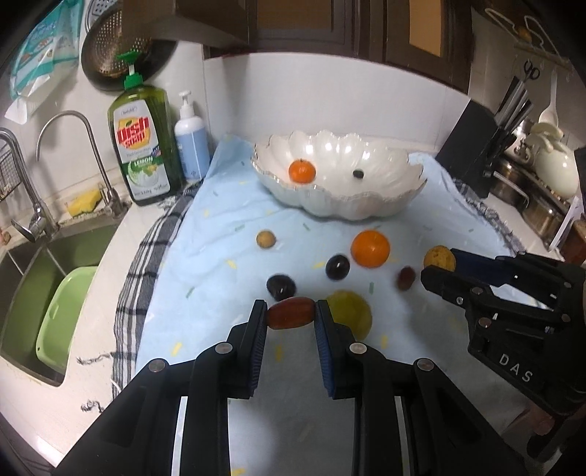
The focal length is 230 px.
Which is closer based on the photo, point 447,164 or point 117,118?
point 117,118

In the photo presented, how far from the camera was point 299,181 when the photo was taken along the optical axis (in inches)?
14.71

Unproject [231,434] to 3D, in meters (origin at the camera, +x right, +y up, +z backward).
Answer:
(-0.044, -0.140, -0.123)

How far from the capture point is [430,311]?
20.2 centimetres

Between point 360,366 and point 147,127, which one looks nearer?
point 360,366

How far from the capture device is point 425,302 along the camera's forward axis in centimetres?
21.1

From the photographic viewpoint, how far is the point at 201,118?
0.378m

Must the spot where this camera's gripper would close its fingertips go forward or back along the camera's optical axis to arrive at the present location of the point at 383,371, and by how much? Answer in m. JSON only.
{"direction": "back", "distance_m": 0.070}

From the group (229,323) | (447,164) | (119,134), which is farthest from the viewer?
(447,164)

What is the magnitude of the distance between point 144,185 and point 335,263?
352mm

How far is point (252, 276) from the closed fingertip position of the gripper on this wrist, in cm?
11.6

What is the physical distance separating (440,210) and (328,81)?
34.2 cm

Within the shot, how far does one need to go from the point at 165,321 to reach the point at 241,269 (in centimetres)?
10.2

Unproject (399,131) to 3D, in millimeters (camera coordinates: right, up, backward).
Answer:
(276, 298, -469)

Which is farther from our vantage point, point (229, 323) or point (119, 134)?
point (119, 134)

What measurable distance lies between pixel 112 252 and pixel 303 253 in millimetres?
294

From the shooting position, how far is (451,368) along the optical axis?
0.497 ft

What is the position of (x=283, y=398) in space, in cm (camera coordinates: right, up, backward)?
(-0.6, -11.6, -14.8)

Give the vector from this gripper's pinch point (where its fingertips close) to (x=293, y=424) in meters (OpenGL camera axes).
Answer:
(0.003, -0.097, -0.001)

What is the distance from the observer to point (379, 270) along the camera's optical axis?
247 millimetres

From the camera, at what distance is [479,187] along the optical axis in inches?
15.20

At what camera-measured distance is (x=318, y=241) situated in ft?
0.924

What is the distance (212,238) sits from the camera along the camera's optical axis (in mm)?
282

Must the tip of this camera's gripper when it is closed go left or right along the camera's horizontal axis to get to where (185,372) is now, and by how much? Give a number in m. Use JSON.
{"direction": "left", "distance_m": 0.037}

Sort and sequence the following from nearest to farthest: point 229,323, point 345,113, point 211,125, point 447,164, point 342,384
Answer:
point 342,384 < point 229,323 < point 211,125 < point 345,113 < point 447,164

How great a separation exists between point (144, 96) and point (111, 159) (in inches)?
9.12

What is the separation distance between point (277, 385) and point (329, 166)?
1.312 feet
